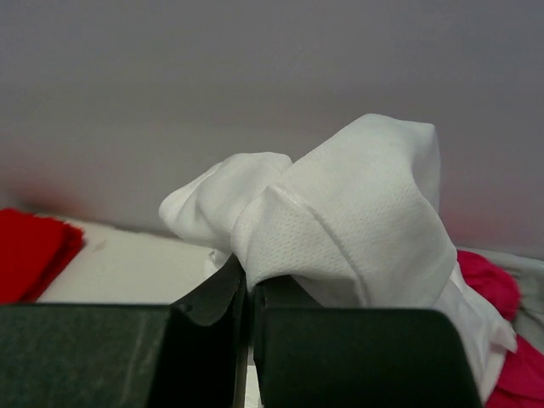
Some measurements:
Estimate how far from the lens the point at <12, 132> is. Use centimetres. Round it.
64 cm
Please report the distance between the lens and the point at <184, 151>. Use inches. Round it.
21 in
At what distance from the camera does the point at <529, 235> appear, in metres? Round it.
0.45 m
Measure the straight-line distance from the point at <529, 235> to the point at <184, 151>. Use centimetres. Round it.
52 cm
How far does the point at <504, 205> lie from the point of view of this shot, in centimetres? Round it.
43 cm
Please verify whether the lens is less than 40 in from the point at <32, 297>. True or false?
true
